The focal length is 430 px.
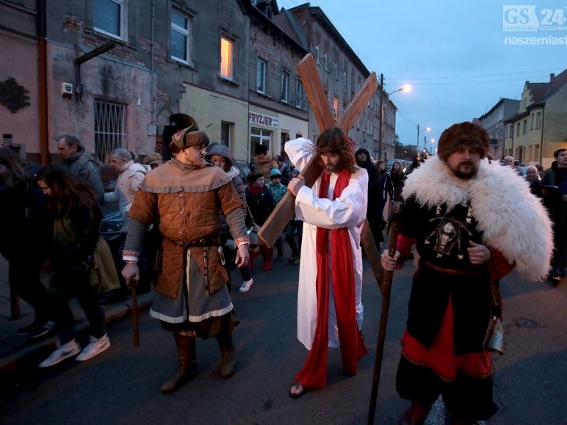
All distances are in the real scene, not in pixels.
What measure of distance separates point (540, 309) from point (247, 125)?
15.3m

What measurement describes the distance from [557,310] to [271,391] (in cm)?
394

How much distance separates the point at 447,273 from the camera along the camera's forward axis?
7.97 ft

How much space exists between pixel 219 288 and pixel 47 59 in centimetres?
899

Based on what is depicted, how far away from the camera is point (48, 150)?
9867mm

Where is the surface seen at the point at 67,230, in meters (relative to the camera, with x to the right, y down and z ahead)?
(-1.84, 0.15, 3.64)

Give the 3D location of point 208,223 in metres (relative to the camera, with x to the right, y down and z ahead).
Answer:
(-0.55, 0.08, 3.18)

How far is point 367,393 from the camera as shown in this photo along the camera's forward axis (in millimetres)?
3277

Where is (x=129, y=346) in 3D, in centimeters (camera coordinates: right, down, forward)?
(-149, 129, 412)

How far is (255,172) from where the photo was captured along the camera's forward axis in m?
6.96

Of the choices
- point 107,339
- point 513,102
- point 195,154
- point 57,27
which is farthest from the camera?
point 513,102

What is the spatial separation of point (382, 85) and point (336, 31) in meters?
7.12

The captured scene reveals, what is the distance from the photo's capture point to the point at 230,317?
3426 mm

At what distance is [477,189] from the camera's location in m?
2.37

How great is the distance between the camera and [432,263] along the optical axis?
249 cm

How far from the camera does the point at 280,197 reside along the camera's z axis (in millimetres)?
7019

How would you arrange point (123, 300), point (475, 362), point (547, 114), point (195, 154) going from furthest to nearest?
point (547, 114)
point (123, 300)
point (195, 154)
point (475, 362)

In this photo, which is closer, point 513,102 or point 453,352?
point 453,352

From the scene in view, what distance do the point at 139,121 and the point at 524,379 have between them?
38.6ft

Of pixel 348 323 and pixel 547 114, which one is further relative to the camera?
pixel 547 114

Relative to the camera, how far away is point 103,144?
11567 millimetres

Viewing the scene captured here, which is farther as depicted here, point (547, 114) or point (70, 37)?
point (547, 114)

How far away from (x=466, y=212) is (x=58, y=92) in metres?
10.2
